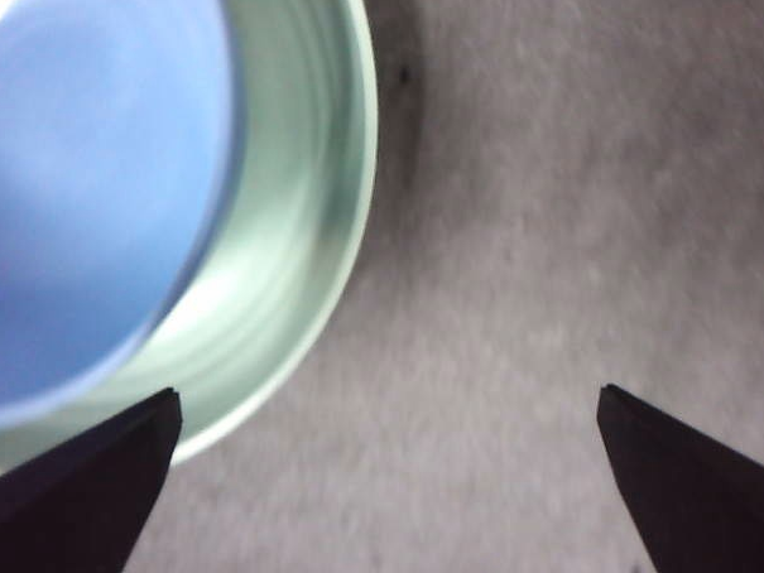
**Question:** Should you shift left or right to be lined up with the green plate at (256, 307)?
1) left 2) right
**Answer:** 1) left

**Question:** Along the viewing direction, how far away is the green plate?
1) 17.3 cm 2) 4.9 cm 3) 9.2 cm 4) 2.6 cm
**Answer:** 1) 17.3 cm

